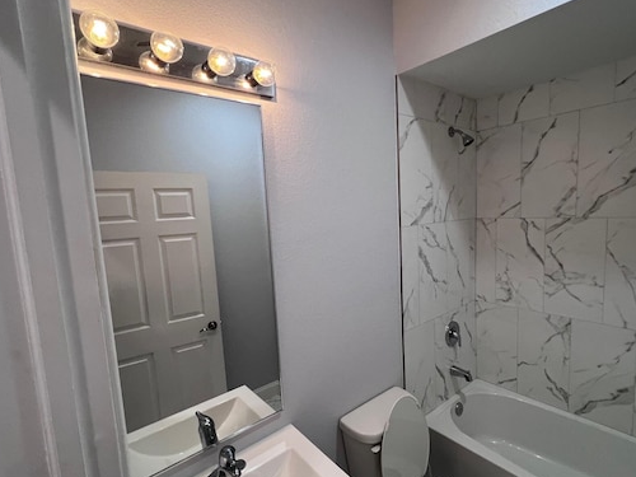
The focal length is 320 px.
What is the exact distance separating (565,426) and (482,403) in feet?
1.43

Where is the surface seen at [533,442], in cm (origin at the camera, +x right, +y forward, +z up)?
(132, 182, -124)

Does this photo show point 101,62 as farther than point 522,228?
No

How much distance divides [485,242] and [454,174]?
51 cm

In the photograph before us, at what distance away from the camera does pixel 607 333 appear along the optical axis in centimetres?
153

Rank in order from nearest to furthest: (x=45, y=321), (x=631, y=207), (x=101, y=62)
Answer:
(x=45, y=321) → (x=101, y=62) → (x=631, y=207)

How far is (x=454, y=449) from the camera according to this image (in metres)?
1.59

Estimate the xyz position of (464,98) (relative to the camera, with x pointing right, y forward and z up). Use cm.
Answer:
(90, 188, 85)

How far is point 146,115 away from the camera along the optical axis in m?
0.97

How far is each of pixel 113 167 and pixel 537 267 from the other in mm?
2059

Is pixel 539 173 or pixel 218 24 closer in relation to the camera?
pixel 218 24

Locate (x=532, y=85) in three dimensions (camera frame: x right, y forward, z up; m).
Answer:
(1.21, 1.70, 0.85)

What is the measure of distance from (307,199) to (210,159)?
371mm

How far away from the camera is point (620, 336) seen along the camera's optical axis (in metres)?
1.49

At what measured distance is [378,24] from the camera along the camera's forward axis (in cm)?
143

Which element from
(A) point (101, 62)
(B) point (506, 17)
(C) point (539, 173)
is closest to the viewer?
(A) point (101, 62)

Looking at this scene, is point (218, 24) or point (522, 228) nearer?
point (218, 24)

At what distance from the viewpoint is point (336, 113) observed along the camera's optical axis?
51.7 inches

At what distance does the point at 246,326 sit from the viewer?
1.18 meters

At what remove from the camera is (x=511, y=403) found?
1903 millimetres

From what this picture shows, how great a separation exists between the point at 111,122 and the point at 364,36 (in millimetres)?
1062

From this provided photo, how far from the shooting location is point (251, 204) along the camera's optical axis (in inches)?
44.9

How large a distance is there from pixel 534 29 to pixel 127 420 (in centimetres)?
189
